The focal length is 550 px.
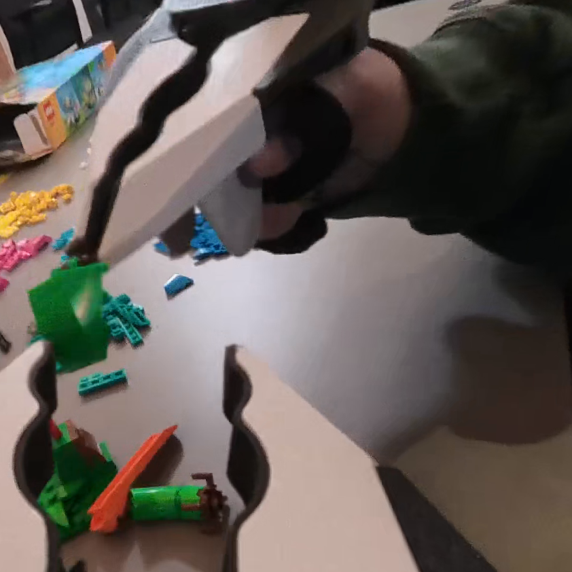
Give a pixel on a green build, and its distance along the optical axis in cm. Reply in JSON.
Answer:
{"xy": [75, 479], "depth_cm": 24.7}

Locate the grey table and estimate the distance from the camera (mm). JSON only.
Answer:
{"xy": [336, 316], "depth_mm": 349}

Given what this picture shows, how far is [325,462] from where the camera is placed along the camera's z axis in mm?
94

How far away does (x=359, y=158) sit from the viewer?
26.0 cm

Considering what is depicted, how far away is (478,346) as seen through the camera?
31.1 cm

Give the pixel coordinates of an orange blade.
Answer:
[135, 479]

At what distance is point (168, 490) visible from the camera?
0.230 m

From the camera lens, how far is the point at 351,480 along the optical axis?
91 millimetres

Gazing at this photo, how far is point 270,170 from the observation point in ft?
0.677

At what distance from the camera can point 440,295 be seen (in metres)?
0.351

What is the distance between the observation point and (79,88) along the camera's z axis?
81.6 cm
